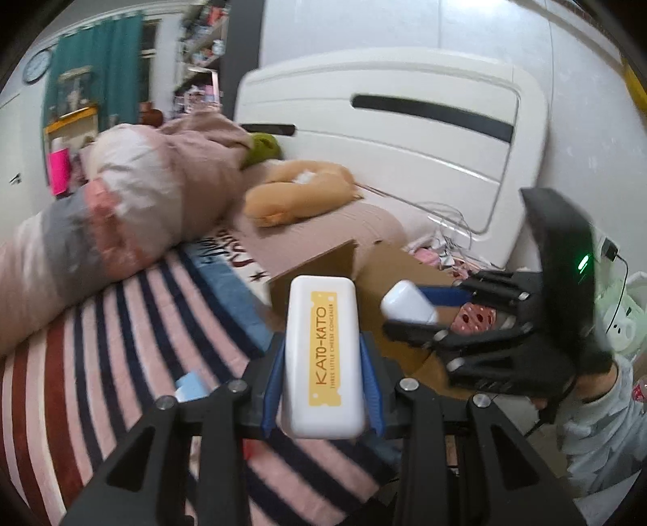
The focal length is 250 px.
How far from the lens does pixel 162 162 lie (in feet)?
1.43

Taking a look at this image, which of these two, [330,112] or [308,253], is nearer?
[308,253]

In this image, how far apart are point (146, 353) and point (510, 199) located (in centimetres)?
85.9

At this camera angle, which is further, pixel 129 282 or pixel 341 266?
pixel 129 282

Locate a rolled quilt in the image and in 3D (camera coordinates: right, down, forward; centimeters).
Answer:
(134, 202), at (-41.9, -15.7, 41.6)

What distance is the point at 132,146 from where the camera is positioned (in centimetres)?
39.6

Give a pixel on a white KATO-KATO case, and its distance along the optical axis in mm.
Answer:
[322,356], 111 mm

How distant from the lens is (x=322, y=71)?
720 mm

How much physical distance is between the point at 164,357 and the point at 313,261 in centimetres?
30.9

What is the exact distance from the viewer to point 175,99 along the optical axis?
1784 millimetres

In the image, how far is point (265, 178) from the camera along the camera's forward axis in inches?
29.39

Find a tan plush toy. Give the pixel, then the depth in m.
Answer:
[299,190], 0.562 m

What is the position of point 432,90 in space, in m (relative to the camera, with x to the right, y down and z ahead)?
(0.308, -0.513, 0.504)

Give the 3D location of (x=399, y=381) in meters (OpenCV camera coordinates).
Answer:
(0.029, 0.040, 0.084)

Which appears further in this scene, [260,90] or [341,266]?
[260,90]

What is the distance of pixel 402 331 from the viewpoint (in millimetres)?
165

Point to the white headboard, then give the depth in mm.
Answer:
[404,134], 619 mm

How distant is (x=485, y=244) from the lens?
0.56 metres

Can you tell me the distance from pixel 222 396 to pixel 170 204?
56.1 centimetres

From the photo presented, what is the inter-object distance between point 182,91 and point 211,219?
2130 millimetres

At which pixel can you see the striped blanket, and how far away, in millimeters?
(121, 356), 322 millimeters

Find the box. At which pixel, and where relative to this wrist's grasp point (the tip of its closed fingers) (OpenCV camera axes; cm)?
(324, 263), offset (0.2, -4.7, 16.7)

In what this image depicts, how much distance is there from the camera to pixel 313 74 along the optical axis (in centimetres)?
75.1
